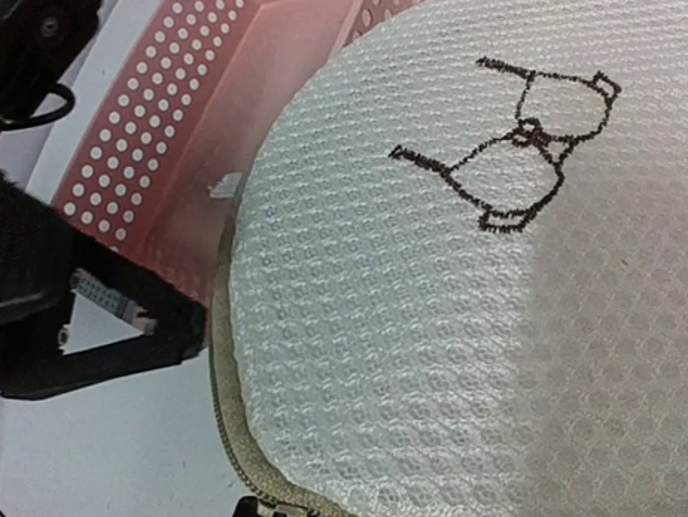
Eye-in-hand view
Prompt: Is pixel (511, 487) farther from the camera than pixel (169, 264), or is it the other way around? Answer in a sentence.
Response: It would be pixel (169, 264).

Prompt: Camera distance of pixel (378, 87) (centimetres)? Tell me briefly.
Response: Maybe 12.1 cm.

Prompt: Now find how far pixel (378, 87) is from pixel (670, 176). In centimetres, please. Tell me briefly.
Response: About 7.1 cm.

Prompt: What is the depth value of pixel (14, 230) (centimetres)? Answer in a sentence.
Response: It's 7.4 cm away.

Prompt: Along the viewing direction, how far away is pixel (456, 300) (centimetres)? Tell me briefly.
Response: 8.2 cm.

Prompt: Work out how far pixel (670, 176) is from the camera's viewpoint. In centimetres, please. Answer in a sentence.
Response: It's about 8.0 cm away.

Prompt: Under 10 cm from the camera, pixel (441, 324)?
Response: yes

